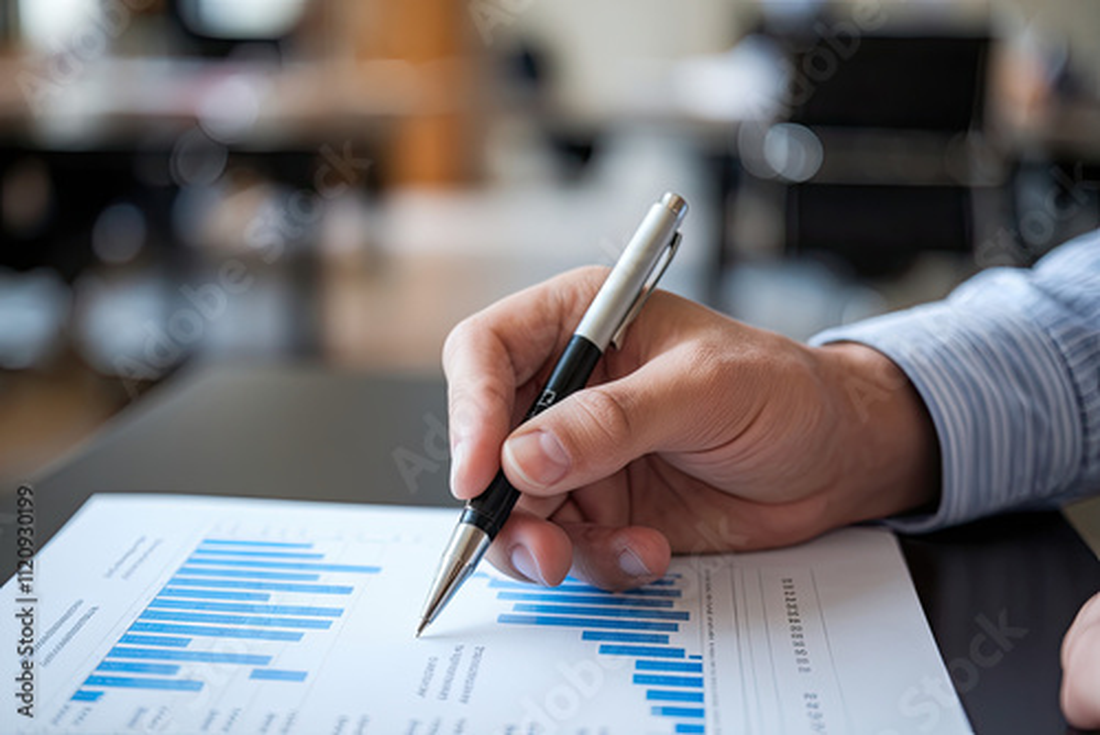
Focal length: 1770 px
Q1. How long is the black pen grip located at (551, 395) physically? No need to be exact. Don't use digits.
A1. Fifty-six millimetres

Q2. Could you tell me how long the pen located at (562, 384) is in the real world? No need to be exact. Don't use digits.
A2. One hundred thirty-five millimetres

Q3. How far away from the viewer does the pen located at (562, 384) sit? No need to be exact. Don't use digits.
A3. Four hundred fifty-nine millimetres

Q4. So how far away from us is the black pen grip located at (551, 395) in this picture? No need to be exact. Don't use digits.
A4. Four hundred fifty-six millimetres

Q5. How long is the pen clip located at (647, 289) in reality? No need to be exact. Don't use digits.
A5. Thirty-six millimetres

